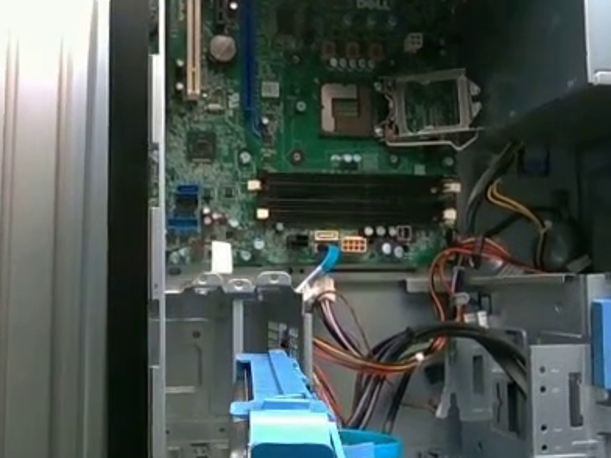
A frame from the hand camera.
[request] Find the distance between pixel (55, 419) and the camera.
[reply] Along the camera's viewing axis, pixel (55, 419) is 42.4 centimeters out.
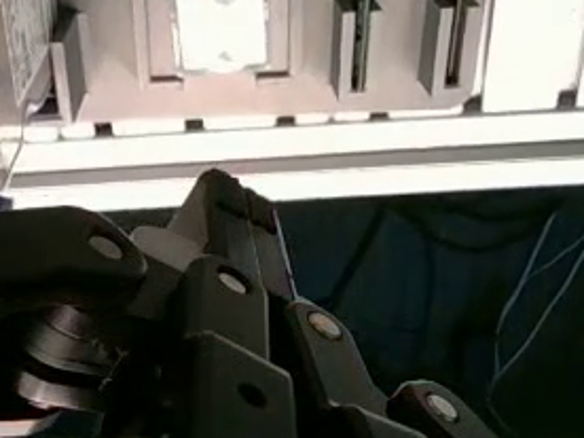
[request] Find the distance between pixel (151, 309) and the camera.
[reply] Along the camera's viewing axis, pixel (151, 309) is 11.3 centimeters out.
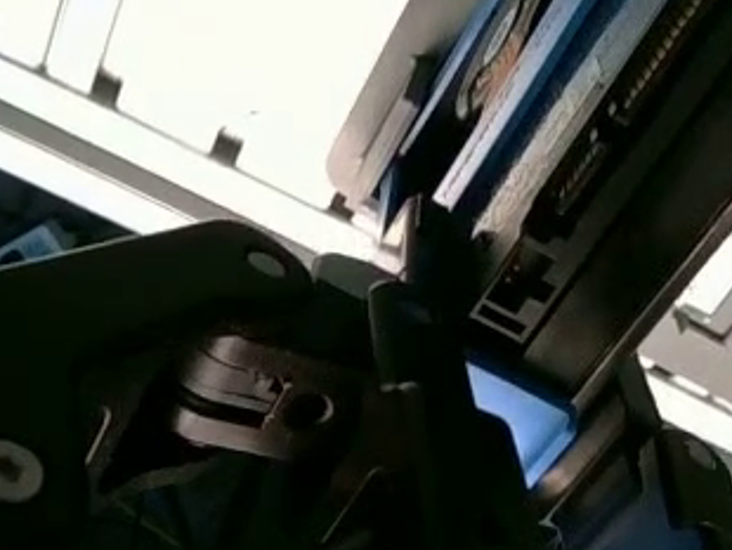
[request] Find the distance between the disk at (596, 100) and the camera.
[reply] Along the camera's viewing axis, the disk at (596, 100) is 12.0 centimeters out.
